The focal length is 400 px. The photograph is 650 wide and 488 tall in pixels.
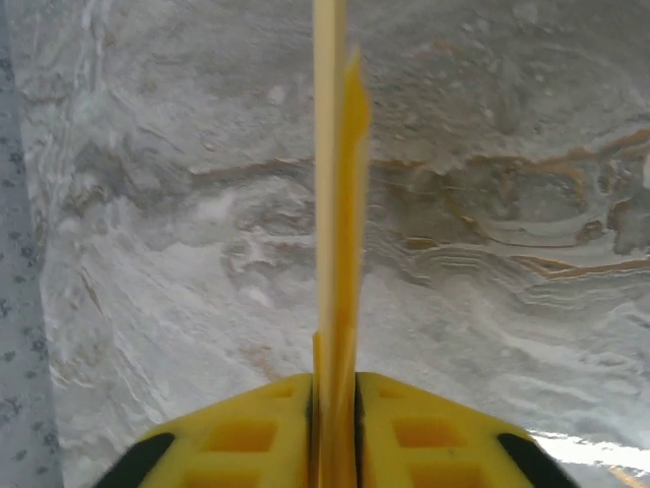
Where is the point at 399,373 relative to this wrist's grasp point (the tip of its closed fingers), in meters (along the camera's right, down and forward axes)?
(0.032, 0.027, 0.098)

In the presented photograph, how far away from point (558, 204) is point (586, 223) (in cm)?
1.2

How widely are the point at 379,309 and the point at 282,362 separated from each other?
0.074m

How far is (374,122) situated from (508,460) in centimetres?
15.9

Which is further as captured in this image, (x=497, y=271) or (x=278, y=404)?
(x=497, y=271)

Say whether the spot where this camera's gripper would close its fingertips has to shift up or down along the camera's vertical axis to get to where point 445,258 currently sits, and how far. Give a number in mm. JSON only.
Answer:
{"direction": "up", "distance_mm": 29}

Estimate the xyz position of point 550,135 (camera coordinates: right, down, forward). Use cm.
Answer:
(8.3, -4.1, 14.8)

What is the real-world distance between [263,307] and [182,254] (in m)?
0.082

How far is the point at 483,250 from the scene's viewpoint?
16.5cm

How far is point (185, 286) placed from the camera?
11.01 inches

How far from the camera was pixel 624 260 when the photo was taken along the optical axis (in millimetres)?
138

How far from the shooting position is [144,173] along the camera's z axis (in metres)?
0.298

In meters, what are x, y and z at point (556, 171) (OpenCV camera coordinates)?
(0.084, -0.027, 0.148)

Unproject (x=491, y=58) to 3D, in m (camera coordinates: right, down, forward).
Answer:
(0.064, -0.074, 0.157)

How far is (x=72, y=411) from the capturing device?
40.2cm

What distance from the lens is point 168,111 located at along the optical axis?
277mm

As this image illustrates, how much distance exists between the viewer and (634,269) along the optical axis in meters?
0.137

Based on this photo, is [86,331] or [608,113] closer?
[608,113]

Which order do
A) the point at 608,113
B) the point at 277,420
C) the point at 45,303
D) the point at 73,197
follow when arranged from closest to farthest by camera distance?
the point at 277,420 → the point at 608,113 → the point at 73,197 → the point at 45,303

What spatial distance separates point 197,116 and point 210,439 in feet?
0.771

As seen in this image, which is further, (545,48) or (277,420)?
(545,48)

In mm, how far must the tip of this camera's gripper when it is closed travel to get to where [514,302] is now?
99

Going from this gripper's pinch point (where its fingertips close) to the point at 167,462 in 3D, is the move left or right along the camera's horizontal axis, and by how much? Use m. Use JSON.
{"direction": "left", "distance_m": 0.024}

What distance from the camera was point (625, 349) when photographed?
0.140 m

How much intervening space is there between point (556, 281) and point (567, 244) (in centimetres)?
1.4

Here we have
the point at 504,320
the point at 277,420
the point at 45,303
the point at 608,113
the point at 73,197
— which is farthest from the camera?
the point at 45,303

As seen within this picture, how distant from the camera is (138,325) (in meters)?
0.318
